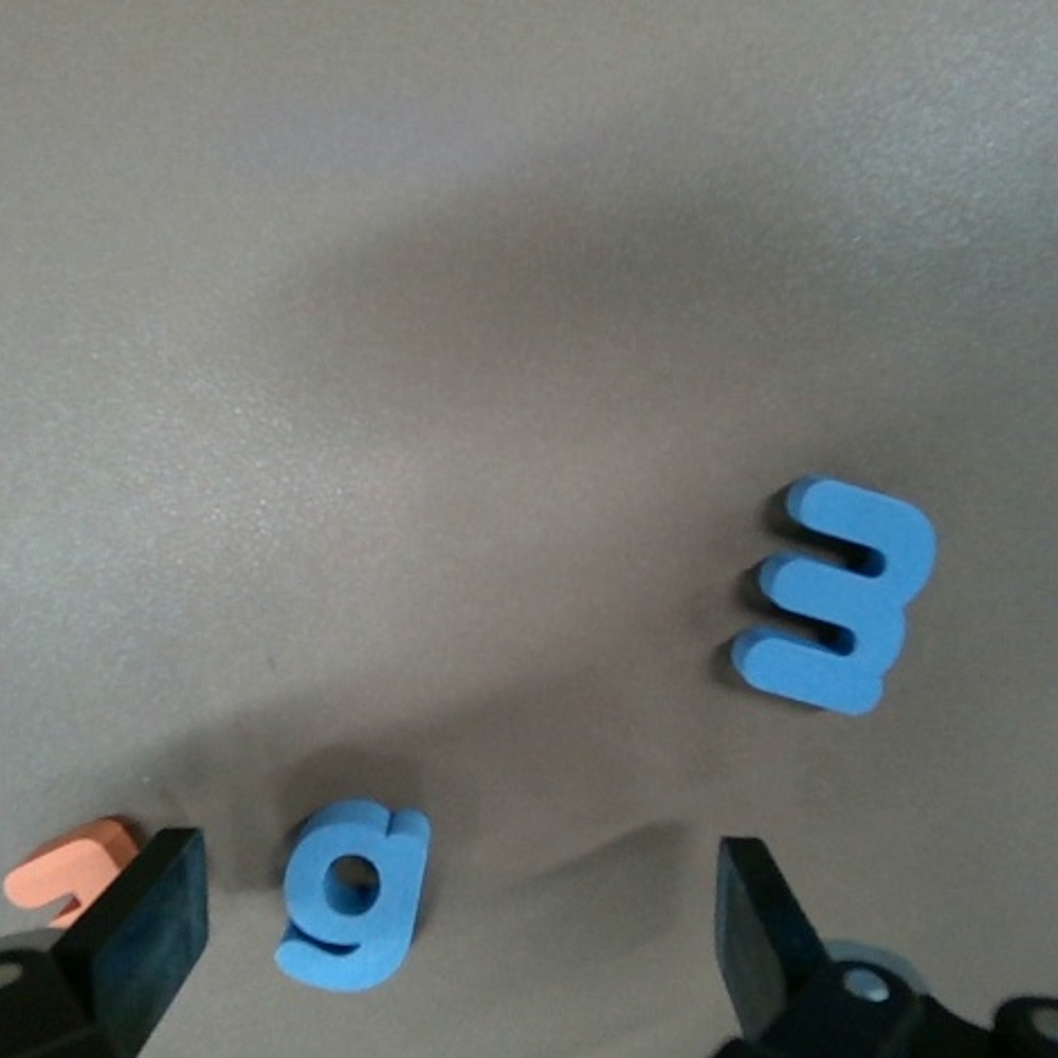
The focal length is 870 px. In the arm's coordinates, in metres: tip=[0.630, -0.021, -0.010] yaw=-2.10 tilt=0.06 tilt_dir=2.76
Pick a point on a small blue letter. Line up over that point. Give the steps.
Small blue letter: at (347, 933)
Where the gripper would land: (462, 877)
Gap right in the image ≈ -0.019 m
Gap up in the image ≈ -0.003 m
Image right, in the arm's axes = (cos(yaw), sin(yaw)) = (cos(-2.10), sin(-2.10)) = (-0.505, -0.863)
Image up, in the arm's axes = (-sin(yaw), cos(yaw)) = (0.863, -0.505)
Move = gap right * image right + gap up * image up = -0.019 * (-0.505, -0.863) + (-0.003) * (0.863, -0.505) = (0.007, 0.018) m
New position = tip + move = (0.630, -0.021) + (0.007, 0.018) = (0.637, -0.003) m
Length of the move = sqrt(0.007^2 + 0.018^2) = 0.019 m
Lined up to begin with (within 0.02 m)? 0.019 < 0.02, so yes
